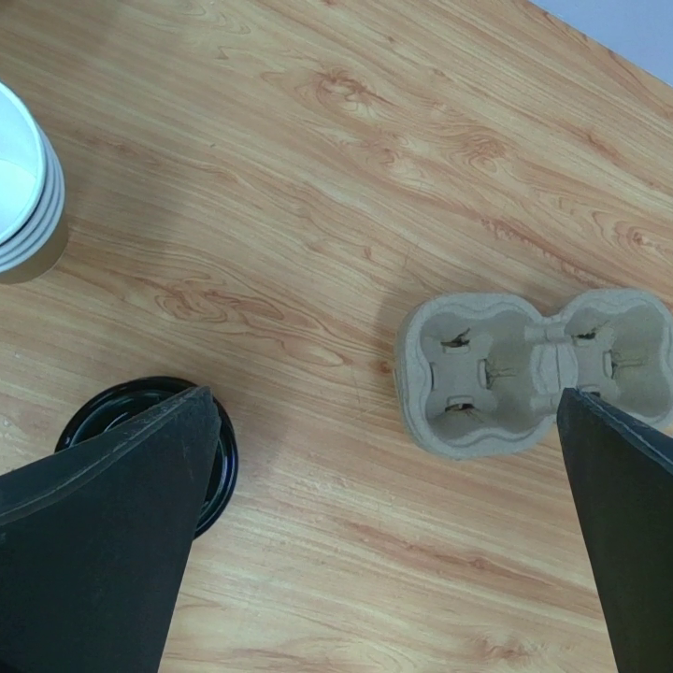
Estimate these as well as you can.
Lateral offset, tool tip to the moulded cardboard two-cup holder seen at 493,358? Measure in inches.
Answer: Best guess: 2.9 in right.
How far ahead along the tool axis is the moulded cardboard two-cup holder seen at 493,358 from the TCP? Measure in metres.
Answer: Estimated 0.179 m.
